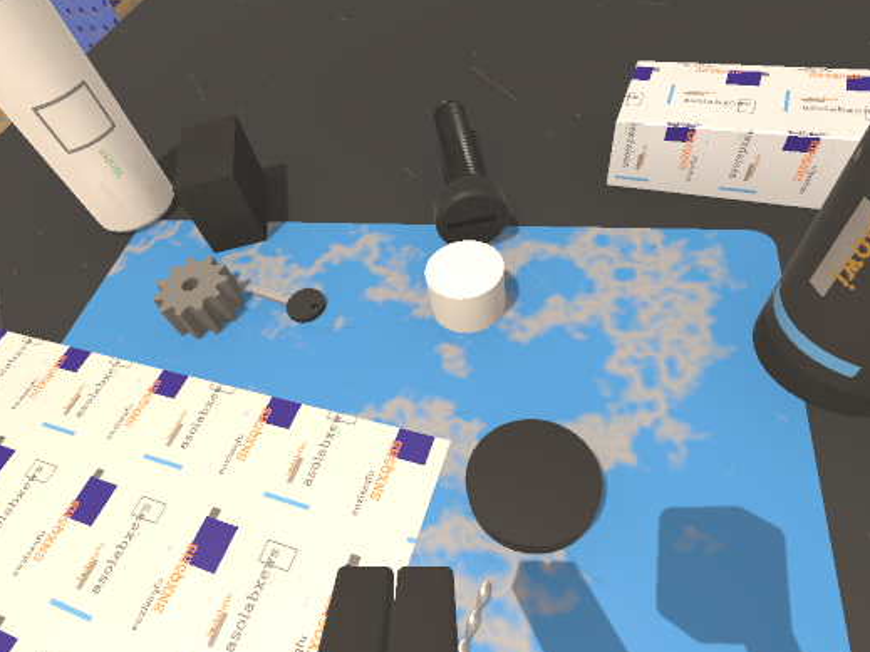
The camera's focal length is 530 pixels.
Which way should the end effector shift to line up with the cap at pixel [533, 486], left or right? Reply in plain English.
Relative to the gripper, the cap at pixel [533, 486] is on the right.
Are the gripper and the cap at pixel [466, 285] aligned to within 20 millimetres?
No
From the hand camera, give the block at pixel [222, 185]'s vertical offset from the gripper centerline. Measure in mm. No need to be exact. Reply in plain English.
Measured in the wrist cam image, the block at pixel [222, 185]'s vertical distance from the end effector's aim line is 75 millimetres up.
